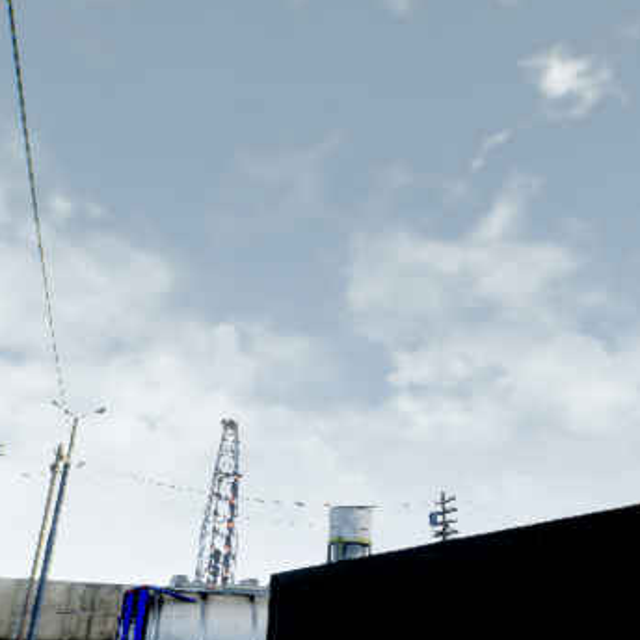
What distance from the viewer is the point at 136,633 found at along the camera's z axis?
50.3 feet

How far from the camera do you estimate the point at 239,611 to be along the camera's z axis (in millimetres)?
16651

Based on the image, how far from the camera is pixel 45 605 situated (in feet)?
94.4

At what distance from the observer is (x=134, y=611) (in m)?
17.4

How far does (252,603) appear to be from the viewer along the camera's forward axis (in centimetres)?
1702
